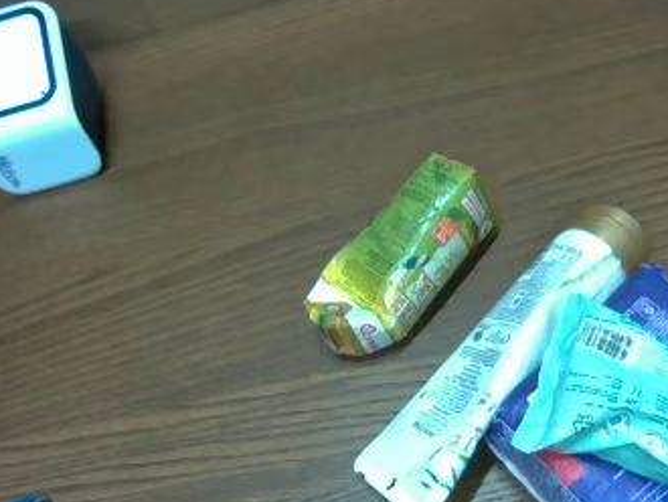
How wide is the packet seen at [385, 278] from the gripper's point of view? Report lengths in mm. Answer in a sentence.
The packet seen at [385, 278] has a width of 59 mm.
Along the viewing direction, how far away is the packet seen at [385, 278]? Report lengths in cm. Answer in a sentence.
The depth of the packet seen at [385, 278] is 38.9 cm.
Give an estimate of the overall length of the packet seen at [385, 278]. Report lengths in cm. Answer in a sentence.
Judging from the image, the packet seen at [385, 278] is about 13.4 cm long.
